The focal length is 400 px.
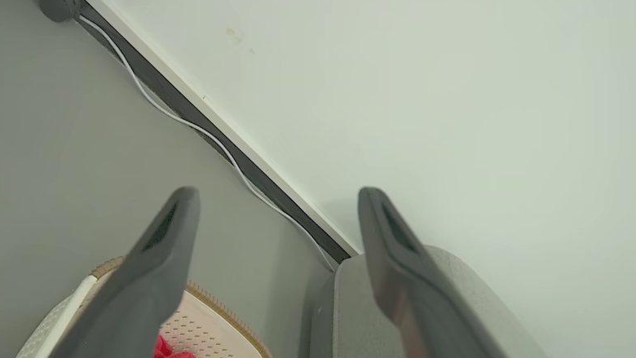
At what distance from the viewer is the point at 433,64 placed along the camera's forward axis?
1.968 ft

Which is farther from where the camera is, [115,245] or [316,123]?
[316,123]

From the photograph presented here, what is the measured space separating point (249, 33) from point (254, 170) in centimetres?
26.6

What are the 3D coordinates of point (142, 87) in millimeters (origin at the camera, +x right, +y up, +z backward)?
(-287, 151, -621)

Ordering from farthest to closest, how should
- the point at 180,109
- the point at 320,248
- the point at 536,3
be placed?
the point at 320,248 → the point at 180,109 → the point at 536,3

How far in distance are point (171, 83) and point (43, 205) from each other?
28.6 cm

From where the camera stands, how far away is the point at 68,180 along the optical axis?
462mm

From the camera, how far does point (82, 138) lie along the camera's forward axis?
1.637 ft

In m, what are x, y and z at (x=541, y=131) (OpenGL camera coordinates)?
(0.342, 0.073, -0.659)

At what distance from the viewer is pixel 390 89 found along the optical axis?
63.4 centimetres

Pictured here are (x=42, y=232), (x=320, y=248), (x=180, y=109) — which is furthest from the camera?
(x=320, y=248)

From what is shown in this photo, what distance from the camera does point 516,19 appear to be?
54.8cm

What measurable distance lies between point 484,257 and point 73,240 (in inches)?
30.94

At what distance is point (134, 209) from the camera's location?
528 millimetres

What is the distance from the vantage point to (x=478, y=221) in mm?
817

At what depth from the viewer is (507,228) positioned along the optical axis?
0.820m

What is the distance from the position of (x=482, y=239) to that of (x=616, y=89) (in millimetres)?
365

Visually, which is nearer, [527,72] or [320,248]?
[527,72]

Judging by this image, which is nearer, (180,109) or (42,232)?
(42,232)

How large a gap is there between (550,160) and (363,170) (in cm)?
30.0

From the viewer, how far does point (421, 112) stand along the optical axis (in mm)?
660

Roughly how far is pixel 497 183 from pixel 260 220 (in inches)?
16.93

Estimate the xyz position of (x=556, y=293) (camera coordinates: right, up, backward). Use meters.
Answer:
(0.529, -0.257, -0.951)
